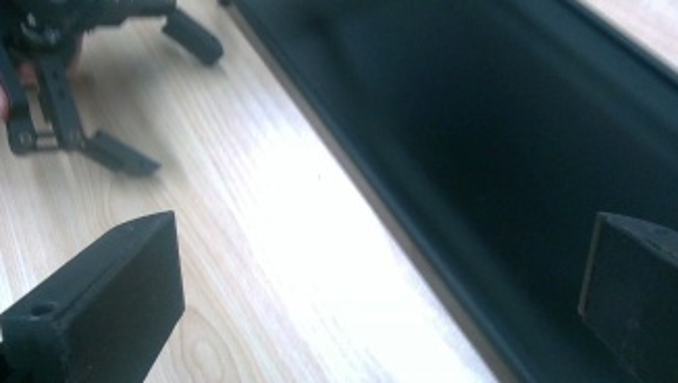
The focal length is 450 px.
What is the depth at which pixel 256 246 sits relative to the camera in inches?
10.42

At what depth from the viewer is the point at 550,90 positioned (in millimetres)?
291

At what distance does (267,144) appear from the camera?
0.985ft

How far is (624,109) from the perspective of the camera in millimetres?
280

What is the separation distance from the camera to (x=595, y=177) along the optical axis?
0.259 m

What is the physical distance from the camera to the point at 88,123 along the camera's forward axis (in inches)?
12.36

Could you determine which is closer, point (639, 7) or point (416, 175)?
point (416, 175)

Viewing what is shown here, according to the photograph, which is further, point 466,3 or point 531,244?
point 466,3

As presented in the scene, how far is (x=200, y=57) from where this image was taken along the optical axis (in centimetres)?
33.0

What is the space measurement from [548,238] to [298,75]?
0.190m

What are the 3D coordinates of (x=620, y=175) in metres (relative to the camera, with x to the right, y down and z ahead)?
(0.162, -0.009, 0.258)

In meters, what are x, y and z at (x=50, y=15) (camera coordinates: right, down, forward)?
(-0.157, -0.096, 0.246)

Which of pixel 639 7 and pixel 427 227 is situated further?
pixel 639 7

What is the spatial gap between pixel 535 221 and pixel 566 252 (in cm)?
2.3

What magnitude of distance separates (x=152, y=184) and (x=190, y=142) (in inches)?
1.46

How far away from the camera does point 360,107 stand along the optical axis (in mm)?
296

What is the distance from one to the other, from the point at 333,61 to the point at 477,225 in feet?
0.498

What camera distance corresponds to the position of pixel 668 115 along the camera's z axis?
274mm

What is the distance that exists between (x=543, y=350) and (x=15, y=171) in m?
0.337

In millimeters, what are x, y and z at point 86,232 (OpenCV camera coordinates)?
(-154, 25, 274)

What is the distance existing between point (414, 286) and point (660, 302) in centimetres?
17.5
